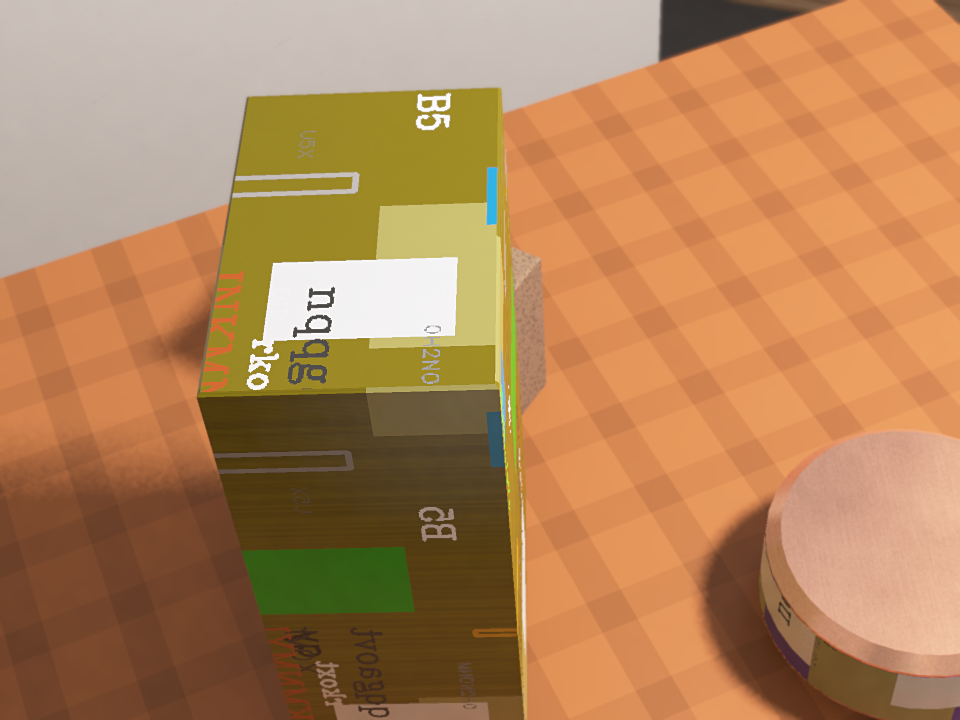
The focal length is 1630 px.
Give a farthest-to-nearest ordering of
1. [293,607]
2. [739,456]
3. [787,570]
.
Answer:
[739,456] > [787,570] > [293,607]

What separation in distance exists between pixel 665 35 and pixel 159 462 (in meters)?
1.441

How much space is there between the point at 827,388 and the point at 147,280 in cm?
24.7

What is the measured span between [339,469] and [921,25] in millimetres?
408

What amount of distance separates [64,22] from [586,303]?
0.377m

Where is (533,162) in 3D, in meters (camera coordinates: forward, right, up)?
(0.628, 0.021, 0.076)

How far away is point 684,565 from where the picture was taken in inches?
19.79

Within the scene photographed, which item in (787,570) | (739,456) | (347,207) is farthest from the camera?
(739,456)

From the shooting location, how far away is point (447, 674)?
0.426 meters

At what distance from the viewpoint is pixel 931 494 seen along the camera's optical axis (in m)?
0.472

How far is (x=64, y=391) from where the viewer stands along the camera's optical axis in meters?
0.564

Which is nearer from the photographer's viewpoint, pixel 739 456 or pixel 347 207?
pixel 347 207

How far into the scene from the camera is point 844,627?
17.51 inches

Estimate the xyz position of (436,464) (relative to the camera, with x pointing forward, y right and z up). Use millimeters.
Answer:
(359, -10, -23)

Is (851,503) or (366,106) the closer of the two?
(366,106)

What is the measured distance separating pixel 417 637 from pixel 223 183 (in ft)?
1.850

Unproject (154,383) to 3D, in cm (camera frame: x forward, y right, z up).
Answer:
(56.4, -11.3, -0.8)

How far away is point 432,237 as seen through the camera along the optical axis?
0.369 meters

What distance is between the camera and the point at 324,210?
1.235ft

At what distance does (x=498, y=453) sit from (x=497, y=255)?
1.75 inches

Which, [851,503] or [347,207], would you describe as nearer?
[347,207]

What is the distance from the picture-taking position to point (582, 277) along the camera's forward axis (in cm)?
58.6

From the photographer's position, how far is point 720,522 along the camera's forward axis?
512mm
